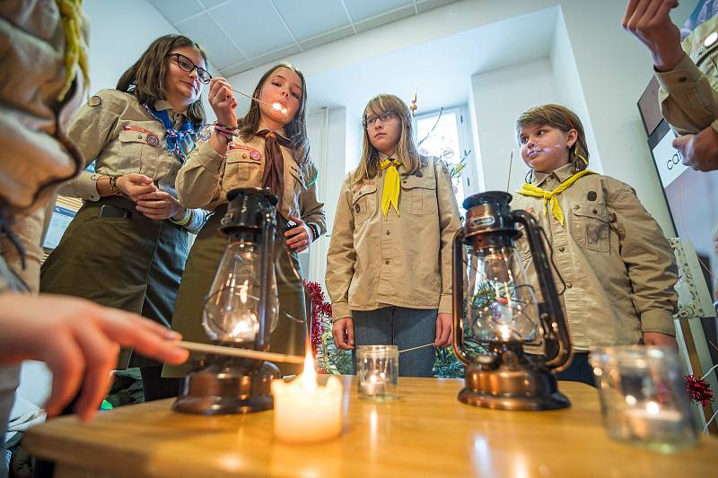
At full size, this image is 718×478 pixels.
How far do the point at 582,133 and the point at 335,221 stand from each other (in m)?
1.05

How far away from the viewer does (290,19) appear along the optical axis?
9.65ft

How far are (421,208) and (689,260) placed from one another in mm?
1404

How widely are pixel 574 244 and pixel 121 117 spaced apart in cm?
150

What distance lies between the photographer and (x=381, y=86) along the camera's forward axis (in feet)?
10.8

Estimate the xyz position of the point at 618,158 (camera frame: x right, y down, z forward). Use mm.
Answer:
(1537, -478, 1986)

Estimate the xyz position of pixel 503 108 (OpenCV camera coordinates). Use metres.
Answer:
(1.22, -1.11, 2.85)

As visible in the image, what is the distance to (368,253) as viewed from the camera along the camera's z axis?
1239 mm

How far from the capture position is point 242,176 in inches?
38.4

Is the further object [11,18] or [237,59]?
[237,59]

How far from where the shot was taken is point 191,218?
112 cm

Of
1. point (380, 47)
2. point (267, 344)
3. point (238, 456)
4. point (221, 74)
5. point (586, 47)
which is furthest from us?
point (221, 74)

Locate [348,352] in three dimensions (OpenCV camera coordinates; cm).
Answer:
(-7, 78, 229)

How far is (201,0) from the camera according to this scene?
2.75m

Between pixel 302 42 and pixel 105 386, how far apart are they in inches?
139

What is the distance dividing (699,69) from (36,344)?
1.43 m

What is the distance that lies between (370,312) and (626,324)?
783 millimetres

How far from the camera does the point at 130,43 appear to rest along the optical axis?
252cm

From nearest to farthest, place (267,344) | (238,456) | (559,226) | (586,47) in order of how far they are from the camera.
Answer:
(238,456)
(267,344)
(559,226)
(586,47)

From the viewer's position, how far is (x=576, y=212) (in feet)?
3.72

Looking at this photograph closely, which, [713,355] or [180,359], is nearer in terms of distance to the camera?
[180,359]

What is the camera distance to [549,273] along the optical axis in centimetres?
52
